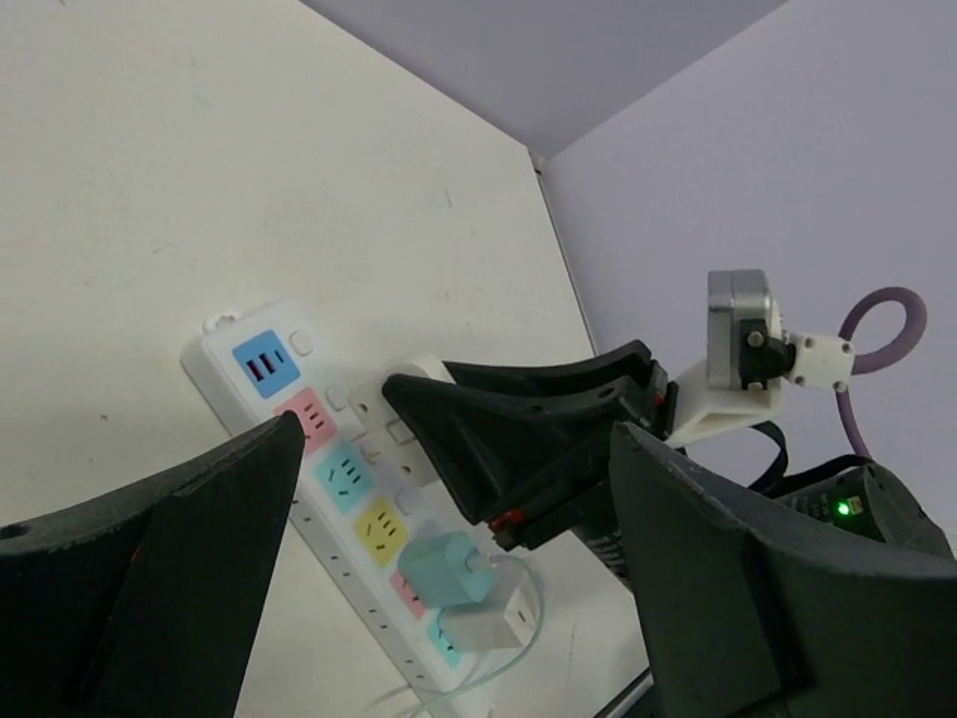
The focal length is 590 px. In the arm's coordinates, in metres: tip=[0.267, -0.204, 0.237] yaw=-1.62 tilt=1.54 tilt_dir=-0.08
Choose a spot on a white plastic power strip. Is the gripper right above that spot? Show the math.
White plastic power strip: at (257, 365)
Going straight down, the gripper lands at: (94, 586)
Error right in the image ~ 0.028 m
Error up in the image ~ 0.126 m
Image right, in the arm's axes = (cos(yaw), sin(yaw)) = (cos(-1.62), sin(-1.62)) = (-0.049, -0.999)
Image up, in the arm's axes = (-sin(yaw), cos(yaw)) = (0.999, -0.049)
Move = error right * image right + error up * image up = 0.028 * (-0.049, -0.999) + 0.126 * (0.999, -0.049) = (0.125, -0.034) m
Target = tip + move = (0.267, -0.204) + (0.125, -0.034) = (0.392, -0.238) m
Length of the move = sqrt(0.125**2 + (-0.034)**2) = 0.130 m
Lined up (within 0.02 m)? 0.130 >= 0.02, so no
